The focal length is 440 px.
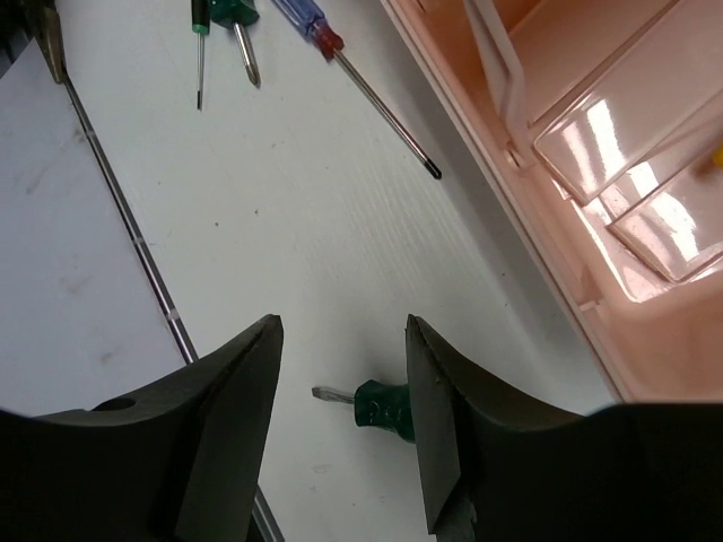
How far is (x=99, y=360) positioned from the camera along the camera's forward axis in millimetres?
370

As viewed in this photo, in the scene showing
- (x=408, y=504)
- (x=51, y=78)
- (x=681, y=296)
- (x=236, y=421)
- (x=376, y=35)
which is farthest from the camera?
(x=51, y=78)

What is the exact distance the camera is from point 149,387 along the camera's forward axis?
87 mm

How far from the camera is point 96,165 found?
1.134 ft

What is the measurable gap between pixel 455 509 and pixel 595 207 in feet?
0.614

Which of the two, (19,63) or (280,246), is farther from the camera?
(19,63)

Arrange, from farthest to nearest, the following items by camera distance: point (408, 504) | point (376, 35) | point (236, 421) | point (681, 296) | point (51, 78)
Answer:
1. point (51, 78)
2. point (408, 504)
3. point (376, 35)
4. point (681, 296)
5. point (236, 421)

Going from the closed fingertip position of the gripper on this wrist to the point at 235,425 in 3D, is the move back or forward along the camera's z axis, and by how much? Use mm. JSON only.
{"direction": "back", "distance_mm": 54}

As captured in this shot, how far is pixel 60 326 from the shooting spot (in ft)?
1.262

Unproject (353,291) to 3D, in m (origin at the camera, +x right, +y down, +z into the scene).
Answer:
(-0.006, 0.009, 0.278)

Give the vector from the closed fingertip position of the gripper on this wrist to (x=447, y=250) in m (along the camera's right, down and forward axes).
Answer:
(0.055, -0.032, 0.104)

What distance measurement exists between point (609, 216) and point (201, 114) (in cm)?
26.4

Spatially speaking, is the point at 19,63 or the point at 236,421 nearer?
the point at 236,421

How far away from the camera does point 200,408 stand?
7.6 cm

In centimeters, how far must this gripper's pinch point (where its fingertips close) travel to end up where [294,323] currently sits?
15.3

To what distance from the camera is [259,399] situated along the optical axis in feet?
0.385

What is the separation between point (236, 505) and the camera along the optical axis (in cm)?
9.8

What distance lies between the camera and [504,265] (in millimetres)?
242

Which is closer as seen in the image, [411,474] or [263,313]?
[411,474]

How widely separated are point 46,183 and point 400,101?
1.023 feet

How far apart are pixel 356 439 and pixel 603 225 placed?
0.195m

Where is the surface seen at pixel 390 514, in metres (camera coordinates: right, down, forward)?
(0.019, 0.154, 0.287)

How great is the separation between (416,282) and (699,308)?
0.457 feet

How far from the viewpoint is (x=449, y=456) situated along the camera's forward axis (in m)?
0.080

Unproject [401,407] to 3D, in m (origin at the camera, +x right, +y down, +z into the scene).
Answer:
(0.022, 0.072, 0.245)

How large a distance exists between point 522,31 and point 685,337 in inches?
6.68

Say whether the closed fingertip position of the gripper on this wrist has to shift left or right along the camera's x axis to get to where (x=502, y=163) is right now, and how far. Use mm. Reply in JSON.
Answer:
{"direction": "right", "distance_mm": 52}
